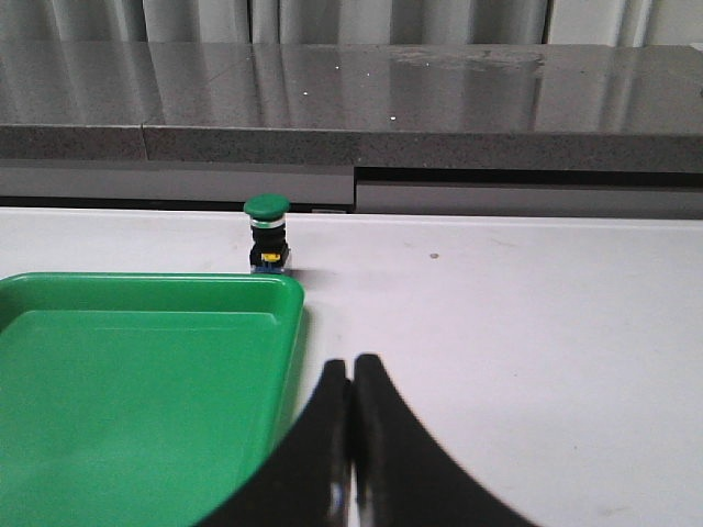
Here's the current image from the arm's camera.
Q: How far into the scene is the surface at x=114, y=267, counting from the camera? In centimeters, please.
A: Approximately 50.5 cm.
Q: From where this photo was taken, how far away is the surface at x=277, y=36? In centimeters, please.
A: About 111.4 cm from the camera.
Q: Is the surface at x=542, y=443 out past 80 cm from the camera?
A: No.
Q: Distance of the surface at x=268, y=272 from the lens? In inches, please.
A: That's 17.9 in.
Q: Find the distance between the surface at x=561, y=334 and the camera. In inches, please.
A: 16.3 in or so.
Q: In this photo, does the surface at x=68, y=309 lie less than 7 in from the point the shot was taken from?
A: No.
